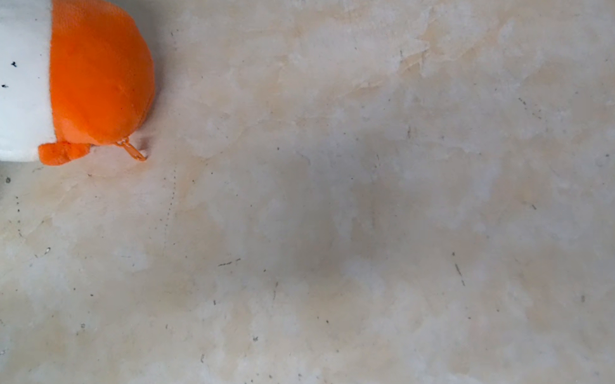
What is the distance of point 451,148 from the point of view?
25.8 centimetres

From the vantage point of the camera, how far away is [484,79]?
27.4 centimetres

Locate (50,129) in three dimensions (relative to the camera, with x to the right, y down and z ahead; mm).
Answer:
(-130, -29, 210)

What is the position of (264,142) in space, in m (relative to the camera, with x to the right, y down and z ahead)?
(-0.026, -0.027, 0.257)

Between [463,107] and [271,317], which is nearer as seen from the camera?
[271,317]

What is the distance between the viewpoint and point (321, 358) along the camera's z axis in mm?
214

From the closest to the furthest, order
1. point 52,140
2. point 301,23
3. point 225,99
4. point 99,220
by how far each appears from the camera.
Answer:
point 52,140, point 99,220, point 225,99, point 301,23

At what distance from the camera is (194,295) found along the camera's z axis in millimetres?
225

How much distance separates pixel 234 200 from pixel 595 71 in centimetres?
23.0

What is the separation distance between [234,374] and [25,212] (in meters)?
0.15

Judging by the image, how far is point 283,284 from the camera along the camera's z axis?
228mm

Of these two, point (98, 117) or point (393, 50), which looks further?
point (393, 50)

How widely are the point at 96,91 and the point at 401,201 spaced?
17.1 centimetres

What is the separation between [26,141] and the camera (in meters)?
0.21

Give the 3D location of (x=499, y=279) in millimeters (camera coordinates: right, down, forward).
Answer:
(101, 44, 231)

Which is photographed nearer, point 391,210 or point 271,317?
point 271,317

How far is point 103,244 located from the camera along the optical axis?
234 mm

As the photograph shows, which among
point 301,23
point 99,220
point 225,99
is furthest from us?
point 301,23

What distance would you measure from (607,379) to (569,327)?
0.03 meters

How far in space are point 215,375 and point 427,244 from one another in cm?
13.0

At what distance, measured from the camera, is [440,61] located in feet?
0.92

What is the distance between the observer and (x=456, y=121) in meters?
0.26

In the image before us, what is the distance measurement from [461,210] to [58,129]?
0.22 meters
